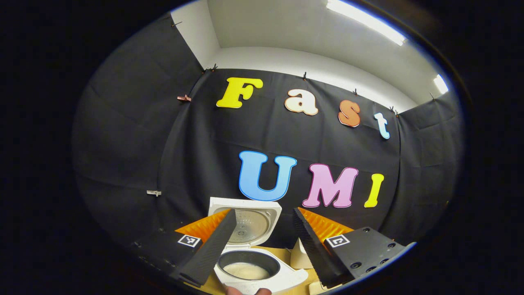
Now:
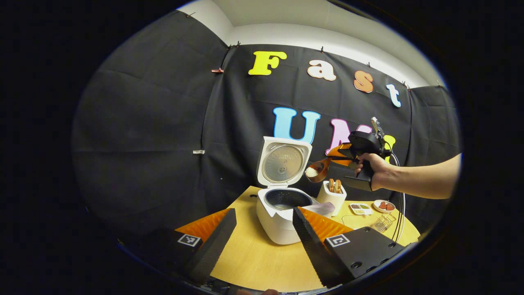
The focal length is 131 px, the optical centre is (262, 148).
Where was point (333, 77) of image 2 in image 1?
[314, 110]
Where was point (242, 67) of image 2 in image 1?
[212, 97]
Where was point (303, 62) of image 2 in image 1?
[281, 92]
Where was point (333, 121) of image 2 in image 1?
[312, 167]
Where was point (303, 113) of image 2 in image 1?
[276, 158]
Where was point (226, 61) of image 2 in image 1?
[196, 87]
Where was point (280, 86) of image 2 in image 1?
[251, 123]
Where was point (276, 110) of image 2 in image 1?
[242, 155]
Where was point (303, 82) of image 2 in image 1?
[278, 119]
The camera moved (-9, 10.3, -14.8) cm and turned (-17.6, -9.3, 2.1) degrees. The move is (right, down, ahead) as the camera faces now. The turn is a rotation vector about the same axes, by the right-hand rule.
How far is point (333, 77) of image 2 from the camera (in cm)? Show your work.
In image 1: (314, 110)
Lens distortion: too large to triangulate
Estimated depth: about 75.8 cm
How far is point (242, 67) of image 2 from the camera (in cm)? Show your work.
In image 1: (212, 97)
Lens distortion: too large to triangulate
Estimated depth: about 84.2 cm
